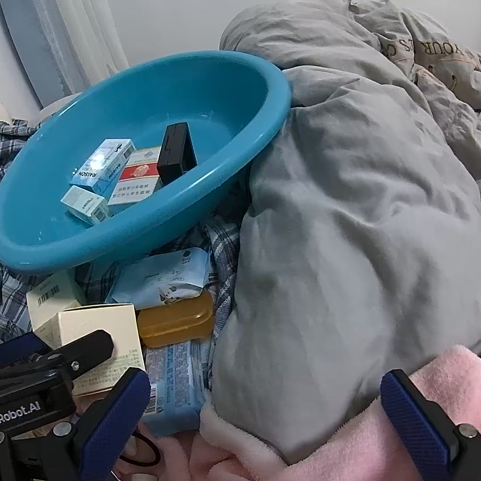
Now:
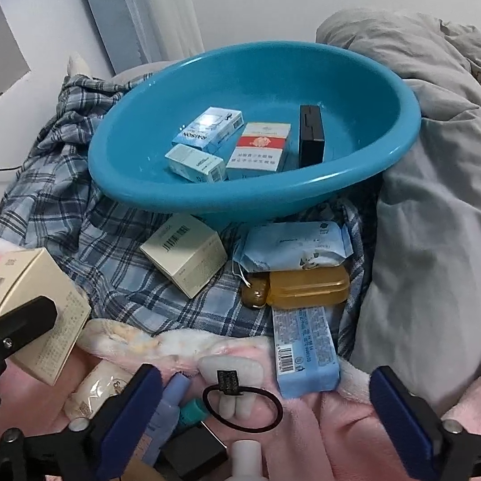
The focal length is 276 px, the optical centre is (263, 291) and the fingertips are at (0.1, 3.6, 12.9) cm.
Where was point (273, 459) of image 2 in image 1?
out of view
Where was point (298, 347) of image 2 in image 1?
[161, 387]
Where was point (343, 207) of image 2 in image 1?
[206, 229]
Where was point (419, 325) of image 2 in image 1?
[258, 365]
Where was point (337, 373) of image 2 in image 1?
[194, 413]
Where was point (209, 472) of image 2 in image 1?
out of view
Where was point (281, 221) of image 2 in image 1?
[155, 253]
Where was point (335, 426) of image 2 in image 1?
[198, 466]
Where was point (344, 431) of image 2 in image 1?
[206, 472]
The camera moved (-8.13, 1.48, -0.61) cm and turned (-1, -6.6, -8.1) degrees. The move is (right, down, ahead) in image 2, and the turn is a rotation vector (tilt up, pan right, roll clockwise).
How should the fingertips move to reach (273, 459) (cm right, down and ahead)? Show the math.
Same point in image 1: out of view, so can't triangulate
Depth ≈ 16.0 cm
Right of the camera ≈ 0.7 cm
Down from the camera ≈ 11.3 cm
Offset = (right, down, depth) − fingertips = (0.7, 11.3, 16.0) − (0.1, 3.6, 12.9) = (0.6, 7.7, 3.1) cm
Would the fingertips close on that exact spot? no
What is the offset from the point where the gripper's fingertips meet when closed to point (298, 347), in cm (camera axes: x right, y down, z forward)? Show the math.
Same point in image 1: (161, 387)
Lens distortion: too large to triangulate
Depth ≈ 18.5 cm
Right of the camera ≈ 2.4 cm
Down from the camera ≈ 3.9 cm
Offset = (right, down, depth) − fingertips = (2.4, 3.9, 18.5) − (0.1, 3.6, 12.9) = (2.3, 0.3, 5.6) cm
Would the fingertips close on that exact spot? no
